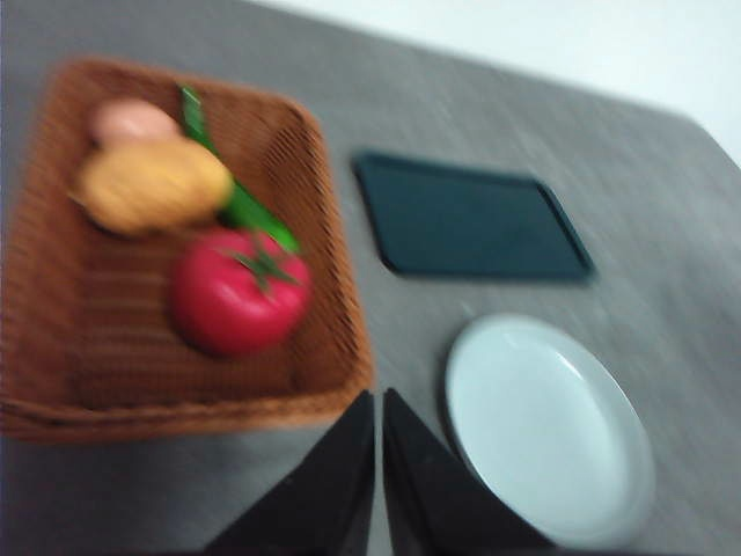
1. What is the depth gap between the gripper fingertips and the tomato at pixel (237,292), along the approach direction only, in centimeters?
17.1 centimeters.
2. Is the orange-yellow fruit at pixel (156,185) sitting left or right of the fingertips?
Left.
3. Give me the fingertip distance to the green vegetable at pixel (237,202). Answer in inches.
11.9 inches.
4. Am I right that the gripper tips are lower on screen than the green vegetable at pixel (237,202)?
Yes.
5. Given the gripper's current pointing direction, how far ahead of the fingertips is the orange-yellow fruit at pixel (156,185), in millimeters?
232 millimeters.
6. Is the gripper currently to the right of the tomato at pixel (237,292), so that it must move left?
Yes.
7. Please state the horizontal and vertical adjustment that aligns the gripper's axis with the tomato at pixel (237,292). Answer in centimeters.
Left 8.1 centimeters, down 4.0 centimeters.
